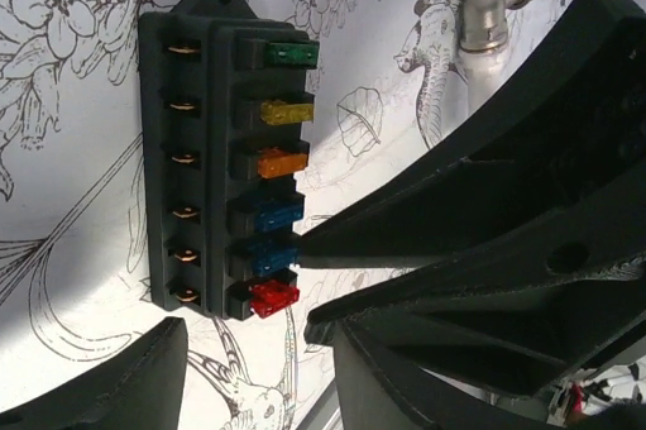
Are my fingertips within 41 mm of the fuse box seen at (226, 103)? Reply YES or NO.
NO
